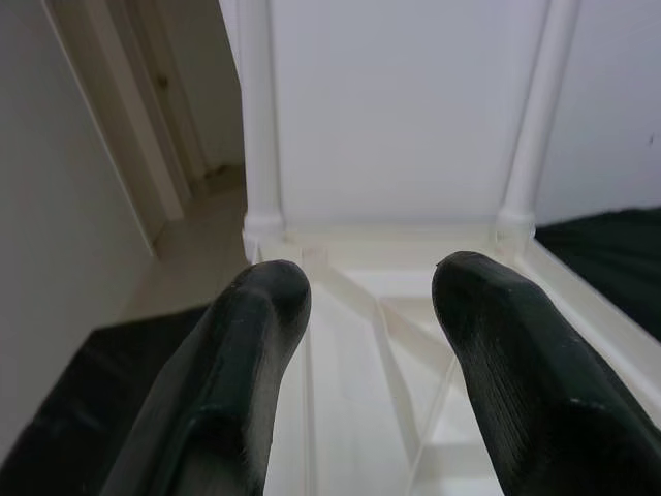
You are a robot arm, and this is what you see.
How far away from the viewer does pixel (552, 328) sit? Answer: Roughly 2.5 inches.
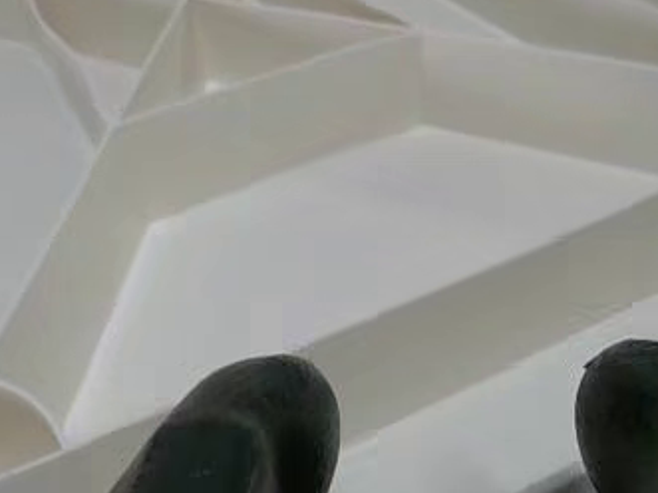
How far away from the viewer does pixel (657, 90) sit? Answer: Roughly 8.5 inches.
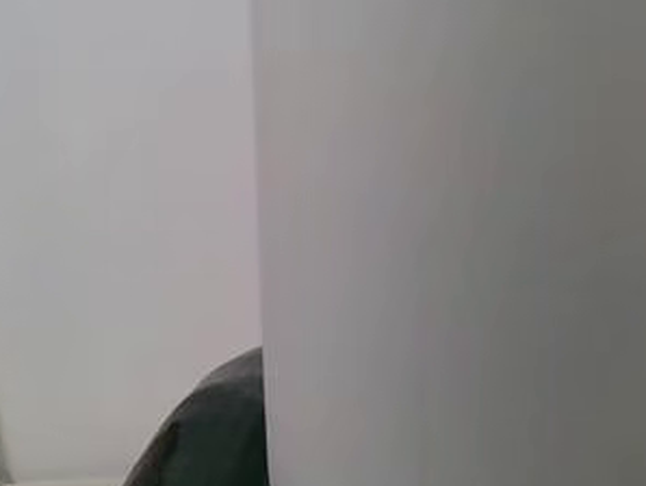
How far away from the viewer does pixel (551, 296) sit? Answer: Roughly 2.2 inches.
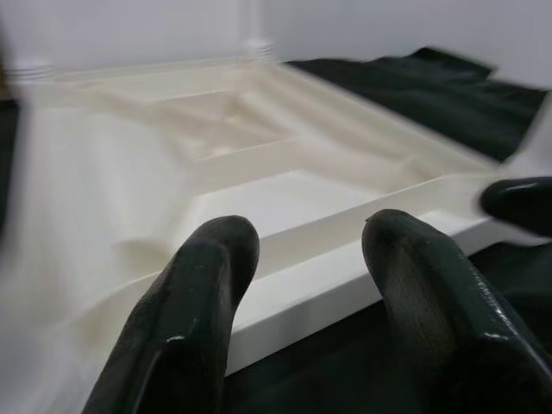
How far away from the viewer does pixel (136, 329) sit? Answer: Roughly 2.4 inches.
